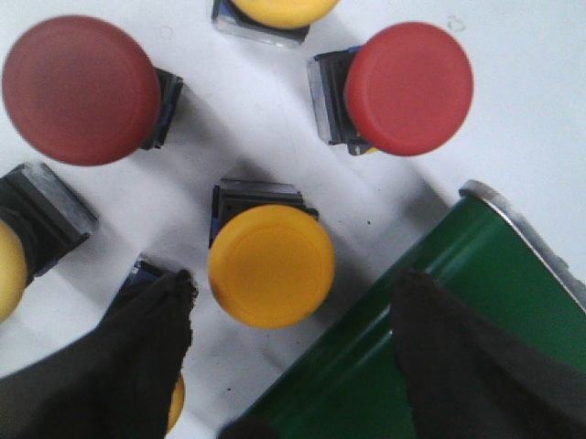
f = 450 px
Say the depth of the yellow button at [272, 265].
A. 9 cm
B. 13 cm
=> B. 13 cm
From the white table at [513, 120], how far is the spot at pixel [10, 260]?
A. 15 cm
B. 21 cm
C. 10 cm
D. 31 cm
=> B. 21 cm
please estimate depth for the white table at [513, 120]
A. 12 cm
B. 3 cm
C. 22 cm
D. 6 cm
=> C. 22 cm
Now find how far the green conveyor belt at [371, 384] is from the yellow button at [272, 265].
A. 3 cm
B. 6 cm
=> B. 6 cm
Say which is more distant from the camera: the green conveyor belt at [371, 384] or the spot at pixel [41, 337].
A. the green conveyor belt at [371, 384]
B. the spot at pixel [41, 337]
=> B. the spot at pixel [41, 337]
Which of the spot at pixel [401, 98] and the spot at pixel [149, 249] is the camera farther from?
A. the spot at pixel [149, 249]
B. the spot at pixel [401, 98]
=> A. the spot at pixel [149, 249]
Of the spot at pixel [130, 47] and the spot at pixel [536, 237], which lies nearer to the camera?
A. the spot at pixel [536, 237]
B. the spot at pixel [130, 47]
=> B. the spot at pixel [130, 47]
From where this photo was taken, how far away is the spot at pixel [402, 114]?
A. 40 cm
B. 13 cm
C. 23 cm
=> B. 13 cm
